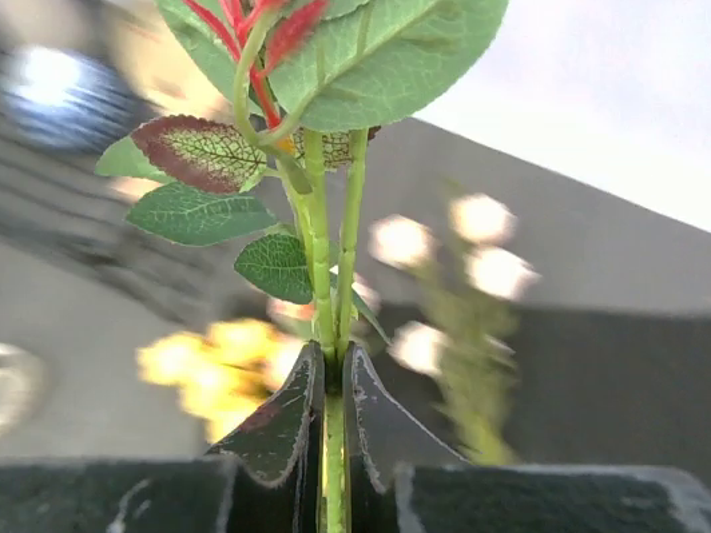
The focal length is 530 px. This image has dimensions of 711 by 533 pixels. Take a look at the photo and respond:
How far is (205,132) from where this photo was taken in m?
0.112

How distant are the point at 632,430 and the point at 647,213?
0.226 meters

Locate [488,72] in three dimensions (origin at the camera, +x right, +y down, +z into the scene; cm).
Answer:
(13.5, -19.7, 54.0)

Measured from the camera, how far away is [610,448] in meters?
0.422

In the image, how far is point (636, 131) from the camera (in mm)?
511

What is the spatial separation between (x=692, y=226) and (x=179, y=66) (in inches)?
21.47

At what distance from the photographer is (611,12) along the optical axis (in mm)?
436

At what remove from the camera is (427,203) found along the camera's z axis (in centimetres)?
53.7

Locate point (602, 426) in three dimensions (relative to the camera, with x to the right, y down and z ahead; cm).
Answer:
(20.5, 13.4, 43.0)

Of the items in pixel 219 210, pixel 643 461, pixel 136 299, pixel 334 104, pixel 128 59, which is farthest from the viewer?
pixel 128 59

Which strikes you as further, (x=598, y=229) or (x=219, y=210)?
(x=598, y=229)

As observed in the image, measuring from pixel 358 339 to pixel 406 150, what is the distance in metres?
0.224

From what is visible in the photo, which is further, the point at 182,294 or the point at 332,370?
the point at 182,294

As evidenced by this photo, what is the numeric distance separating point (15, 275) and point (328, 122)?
52.3 centimetres

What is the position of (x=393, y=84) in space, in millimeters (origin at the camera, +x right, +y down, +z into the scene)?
(7, -32, 93)

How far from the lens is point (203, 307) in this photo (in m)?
0.486

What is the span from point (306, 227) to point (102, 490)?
9.7 cm

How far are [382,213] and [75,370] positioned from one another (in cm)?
32.3

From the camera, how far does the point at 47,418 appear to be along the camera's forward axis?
17.37 inches

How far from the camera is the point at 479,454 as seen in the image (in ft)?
1.315

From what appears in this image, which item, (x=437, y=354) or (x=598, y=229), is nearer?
(x=437, y=354)

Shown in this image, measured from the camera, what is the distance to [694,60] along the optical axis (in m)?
0.435

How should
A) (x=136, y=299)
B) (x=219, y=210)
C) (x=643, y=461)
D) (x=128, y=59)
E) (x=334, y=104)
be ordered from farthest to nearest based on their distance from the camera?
1. (x=128, y=59)
2. (x=136, y=299)
3. (x=643, y=461)
4. (x=219, y=210)
5. (x=334, y=104)
